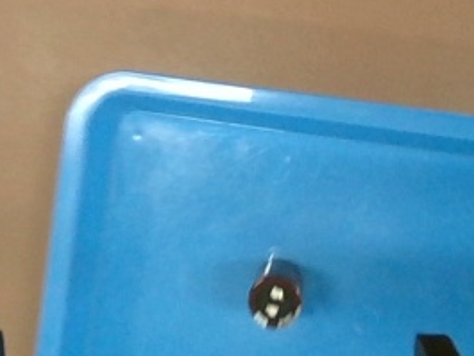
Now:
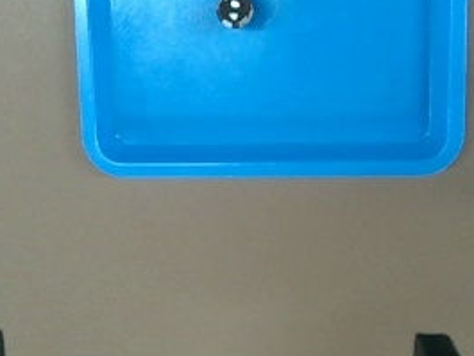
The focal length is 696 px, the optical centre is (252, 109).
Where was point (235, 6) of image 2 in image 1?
[276, 296]
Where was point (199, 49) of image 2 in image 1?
[214, 329]
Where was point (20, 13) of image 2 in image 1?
out of view
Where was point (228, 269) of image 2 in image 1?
out of view
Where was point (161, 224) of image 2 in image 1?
out of view
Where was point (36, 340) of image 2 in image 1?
out of view
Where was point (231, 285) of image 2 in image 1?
out of view
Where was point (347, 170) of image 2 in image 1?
out of view
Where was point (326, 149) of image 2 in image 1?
out of view
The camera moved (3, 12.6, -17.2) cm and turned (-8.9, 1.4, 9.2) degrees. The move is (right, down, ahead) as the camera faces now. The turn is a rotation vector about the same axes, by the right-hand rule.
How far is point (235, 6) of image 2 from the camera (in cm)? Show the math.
In image 1: (276, 296)
Lens distortion: small
With the camera's turn undone = (276, 296) rotated by (8.9, -1.4, -9.2) degrees = (279, 180)
Parallax in y = 180 - 6 = 174 px
Pixels from centre = 180 - 109 = 71 px
Depth = (focal length * move down - pixels from centre * move ahead) / parallax = (696 * 12.6 - 71 * (-17.2)) / 174 = (8769.6 - (-1221.2)) / 174 = 9990.8 / 174 = 57.4 cm
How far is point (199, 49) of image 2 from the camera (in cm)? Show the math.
In image 1: (214, 329)
Lens distortion: small
With the camera's turn undone = (214, 329) rotated by (8.9, -1.4, -9.2) degrees = (225, 220)
Parallax in y = 220 - 49 = 171 px
Pixels from centre = 220 - 109 = 111 px
Depth = (focal length * move down - pixels from centre * move ahead) / parallax = (696 * 12.6 - 111 * (-17.2)) / 171 = (8769.6 - (-1909.2)) / 171 = 10678.8 / 171 = 62.4 cm
